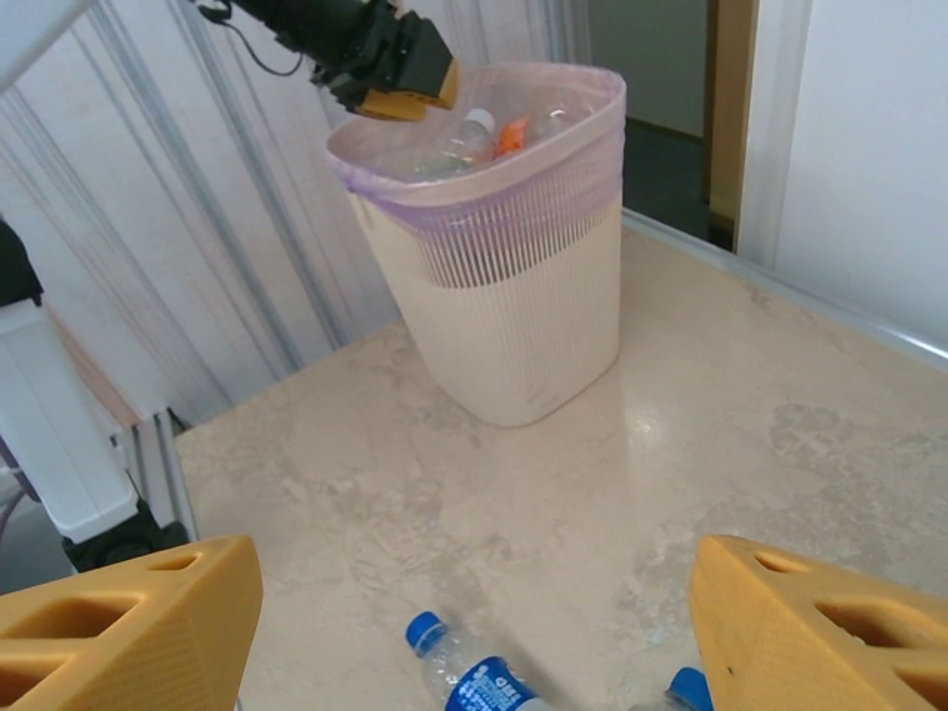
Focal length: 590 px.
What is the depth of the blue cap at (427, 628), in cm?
43.5
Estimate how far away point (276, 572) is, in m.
0.566
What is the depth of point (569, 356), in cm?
60.0
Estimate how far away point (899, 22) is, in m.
0.552
